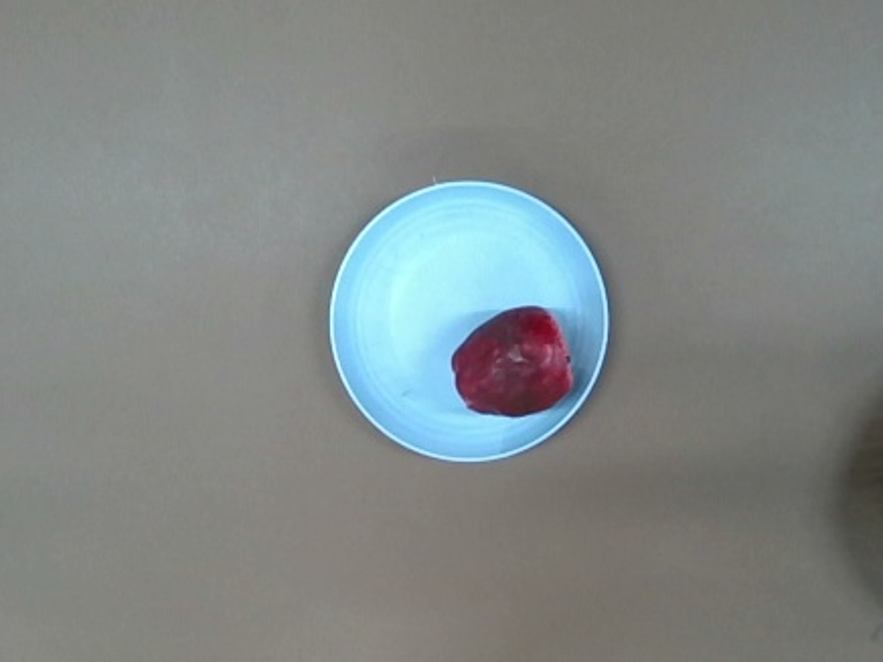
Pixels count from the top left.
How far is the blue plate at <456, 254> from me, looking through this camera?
57 cm

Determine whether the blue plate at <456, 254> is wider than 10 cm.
yes

